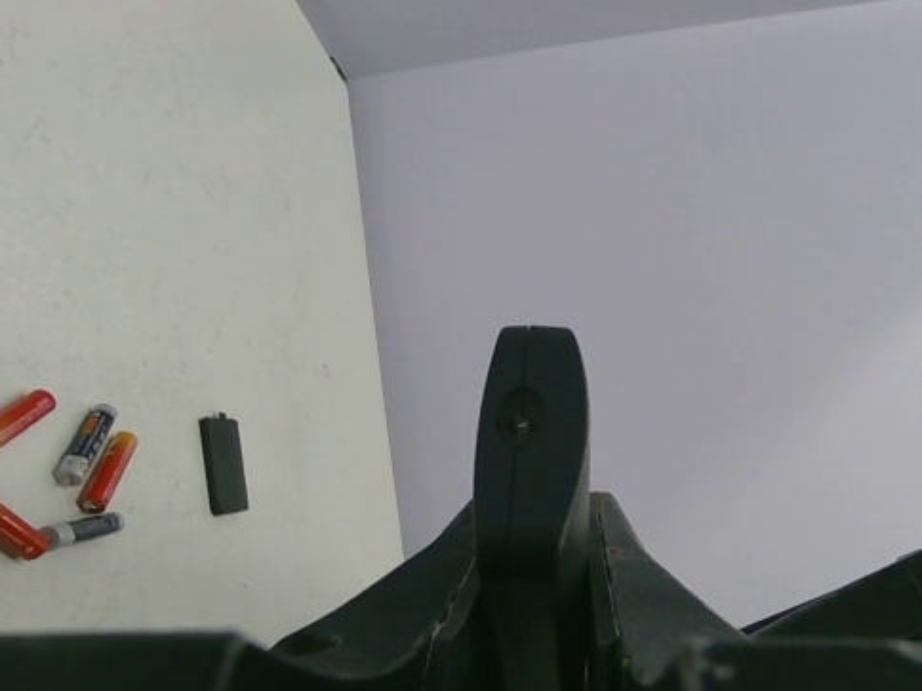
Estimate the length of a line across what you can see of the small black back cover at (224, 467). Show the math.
Physical span ≈ 5.9 cm
Opposite edges: (217, 413), (230, 513)
Apparent span = √((230 − 217)² + (513 − 413)²) = 101 px
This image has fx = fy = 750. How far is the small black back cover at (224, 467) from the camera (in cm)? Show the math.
Distance = focal length × physical span / apparent span = 750 × 5.9 / 101 = 43.8 cm
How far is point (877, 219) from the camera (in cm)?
88.0
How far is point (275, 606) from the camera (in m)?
0.483
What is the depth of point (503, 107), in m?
0.918
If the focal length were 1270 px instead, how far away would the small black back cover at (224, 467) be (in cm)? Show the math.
Distance = focal length × physical span / apparent span = 1270 × 5.9 / 101 = 74.2 cm
